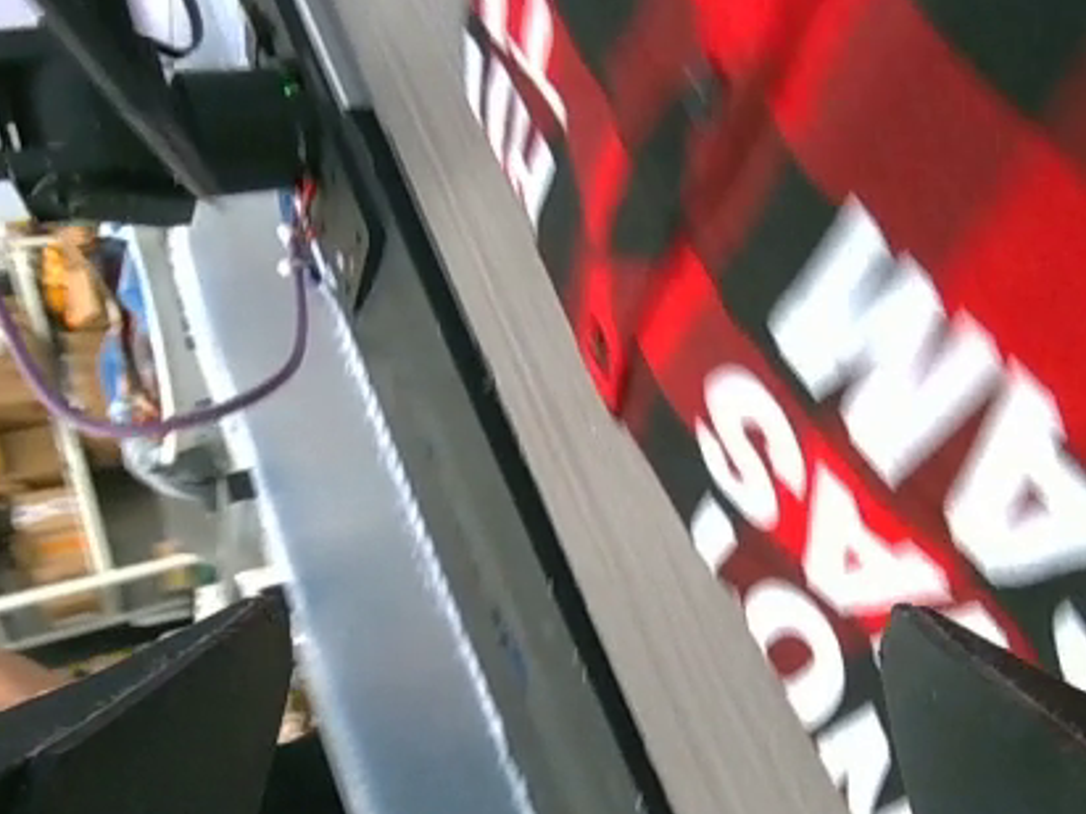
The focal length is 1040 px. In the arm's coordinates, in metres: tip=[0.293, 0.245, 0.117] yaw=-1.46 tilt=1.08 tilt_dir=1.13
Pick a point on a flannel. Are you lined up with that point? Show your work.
Flannel: at (984, 209)
Where the gripper would land if it went straight down: (963, 510)
Offset right in the image ≈ 0.004 m
Offset up in the image ≈ 0.055 m
Image right, in the arm's axes = (cos(yaw), sin(yaw)) = (cos(-1.46), sin(-1.46)) = (0.111, -0.994)
Image up, in the arm's axes = (-sin(yaw), cos(yaw)) = (0.994, 0.111)
Move = offset right × image right + offset up × image up = 0.004 × (0.111, -0.994) + 0.055 × (0.994, 0.111) = (0.055, 0.002) m
Goal = tip + move = (0.293, 0.245) + (0.055, 0.002) = (0.348, 0.247) m
Distance to move = √(0.055² + 0.002²) = 0.055 m
Lined up (within 0.02 m)? 0.055 ≥ 0.02, so no
